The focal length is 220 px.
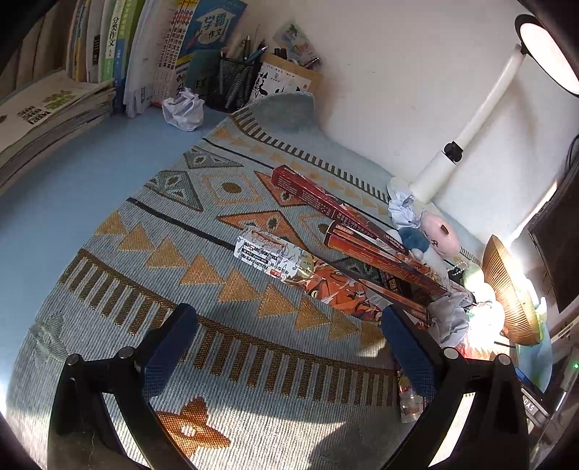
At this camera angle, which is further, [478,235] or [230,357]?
[478,235]

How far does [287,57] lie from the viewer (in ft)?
0.86

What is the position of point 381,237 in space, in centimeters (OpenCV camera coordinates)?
(8.4, -0.3, 18.8)

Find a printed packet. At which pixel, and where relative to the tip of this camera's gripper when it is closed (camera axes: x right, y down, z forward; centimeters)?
(308, 275), offset (1.4, -1.3, 1.1)

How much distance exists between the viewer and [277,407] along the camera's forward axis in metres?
0.10

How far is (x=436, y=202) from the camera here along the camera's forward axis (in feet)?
1.39

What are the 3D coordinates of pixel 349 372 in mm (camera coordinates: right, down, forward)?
(42, 90, 129)

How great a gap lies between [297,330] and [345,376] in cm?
4.8

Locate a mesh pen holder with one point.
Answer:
(235, 85)

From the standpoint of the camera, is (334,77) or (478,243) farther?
(478,243)

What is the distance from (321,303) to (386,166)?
1.179ft

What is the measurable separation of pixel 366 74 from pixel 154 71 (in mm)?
344

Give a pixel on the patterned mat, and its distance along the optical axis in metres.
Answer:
(152, 253), 0.130 metres

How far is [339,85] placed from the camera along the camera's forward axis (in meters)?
0.32

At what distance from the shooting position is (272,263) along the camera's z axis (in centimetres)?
14.5

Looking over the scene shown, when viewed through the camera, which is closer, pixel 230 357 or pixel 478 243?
pixel 230 357

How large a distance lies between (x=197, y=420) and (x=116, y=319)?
7.2 cm

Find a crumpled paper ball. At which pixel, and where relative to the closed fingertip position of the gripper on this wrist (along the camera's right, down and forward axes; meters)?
(184,109), offset (-0.129, -0.200, 0.090)

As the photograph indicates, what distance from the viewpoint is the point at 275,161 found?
26.3 centimetres

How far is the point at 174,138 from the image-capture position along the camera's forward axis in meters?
0.22

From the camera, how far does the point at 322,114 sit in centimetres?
36.2
